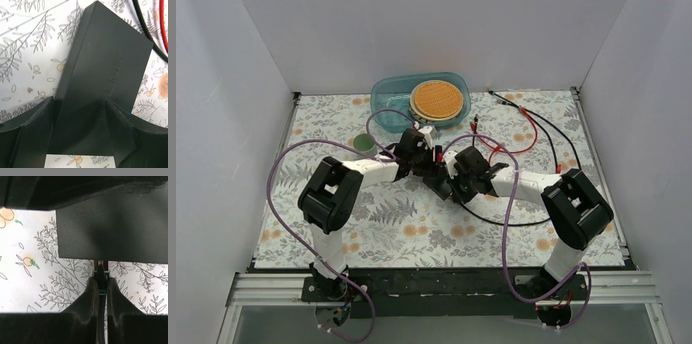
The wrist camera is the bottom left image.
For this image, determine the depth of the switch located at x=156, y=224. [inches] Looks like 4.2 in.
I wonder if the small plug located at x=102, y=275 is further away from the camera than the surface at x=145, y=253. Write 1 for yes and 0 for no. 1
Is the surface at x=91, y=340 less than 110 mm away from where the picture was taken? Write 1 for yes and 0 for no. 1
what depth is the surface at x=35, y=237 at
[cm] Close to 15.5 cm.
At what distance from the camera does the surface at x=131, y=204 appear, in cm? 10.6 cm from the camera.
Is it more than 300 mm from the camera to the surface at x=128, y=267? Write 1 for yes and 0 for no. 0
